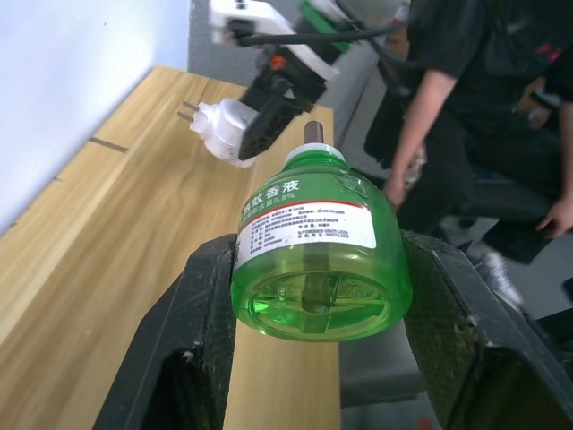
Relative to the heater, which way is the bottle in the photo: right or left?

Right

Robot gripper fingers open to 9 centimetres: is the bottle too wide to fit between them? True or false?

False

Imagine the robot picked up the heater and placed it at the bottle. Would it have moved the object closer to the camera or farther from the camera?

Closer

